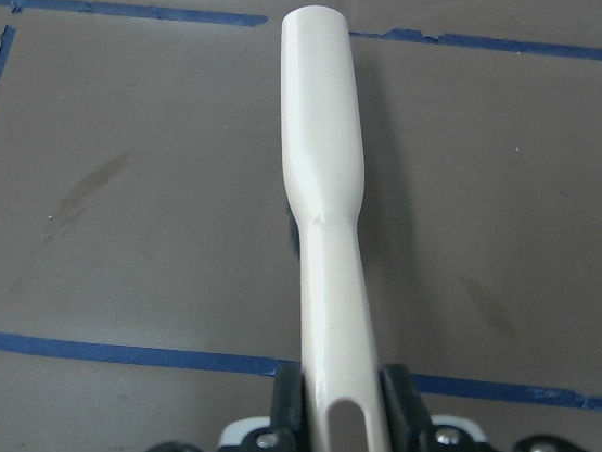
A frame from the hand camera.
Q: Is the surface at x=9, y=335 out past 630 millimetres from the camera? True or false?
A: False.
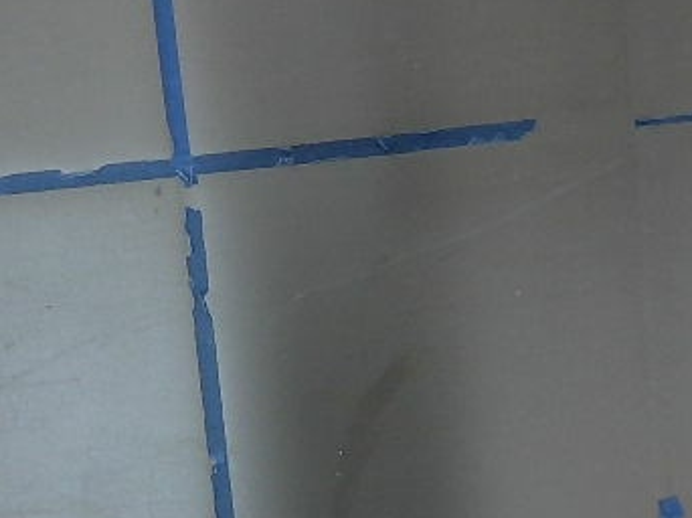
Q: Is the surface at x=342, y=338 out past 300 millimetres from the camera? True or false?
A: True.
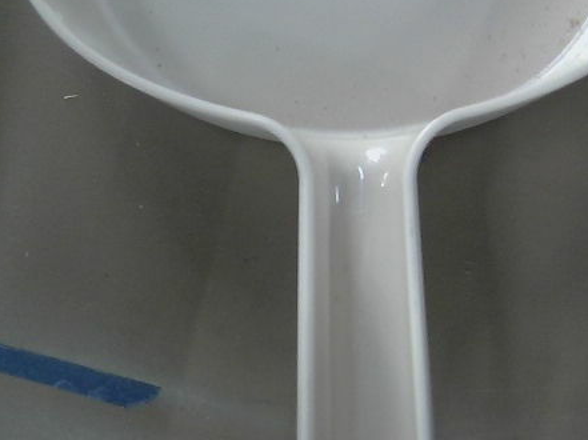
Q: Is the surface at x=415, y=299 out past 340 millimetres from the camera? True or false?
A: False.
